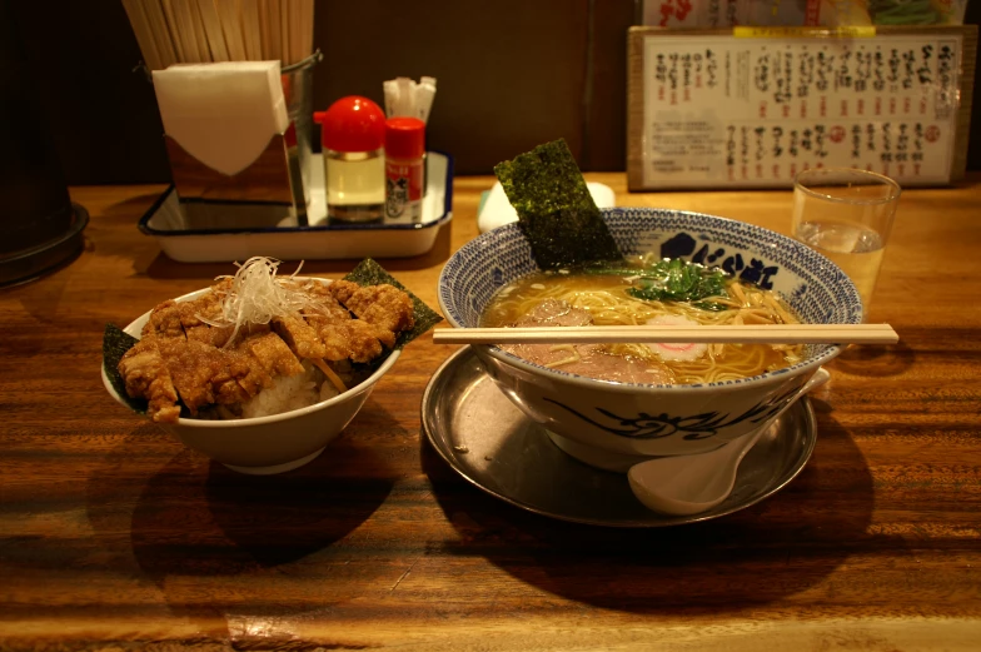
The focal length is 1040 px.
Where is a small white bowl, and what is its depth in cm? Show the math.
Position in the image: (265, 431)
Endpoints: (105, 388), (343, 428)
Apparent span = sqrt((343 - 105)^2 + (428 - 388)^2) = 241 px
Physical span ≈ 11.3 cm
Distance from the camera = focal length * physical span / apparent span = 1040 * 11.3 / 241 = 48.8 cm
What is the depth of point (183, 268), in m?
0.761
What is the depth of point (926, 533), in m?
0.490
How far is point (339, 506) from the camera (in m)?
0.505
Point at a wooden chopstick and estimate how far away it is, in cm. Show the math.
Position in the image: (670, 336)
Endpoints: (433, 336), (895, 332)
Apparent span = sqrt((895 - 433)^2 + (336 - 332)^2) = 462 px
Physical span ≈ 20.4 cm
Distance from the camera = focal length * physical span / apparent span = 1040 * 20.4 / 462 = 45.9 cm
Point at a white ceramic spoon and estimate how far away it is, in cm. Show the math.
Position in the image: (700, 471)
Endpoints: (645, 503), (830, 376)
Apparent span = sqrt((830 - 645)^2 + (503 - 376)^2) = 224 px
Physical span ≈ 10.4 cm
Distance from the camera = focal length * physical span / apparent span = 1040 * 10.4 / 224 = 48.3 cm
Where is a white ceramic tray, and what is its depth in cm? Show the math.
Position in the image: (309, 234)
Endpoints: (147, 234), (452, 214)
Apparent span = sqrt((452 - 147)^2 + (234 - 214)^2) = 306 px
Physical span ≈ 22.2 cm
Distance from the camera = focal length * physical span / apparent span = 1040 * 22.2 / 306 = 75.5 cm
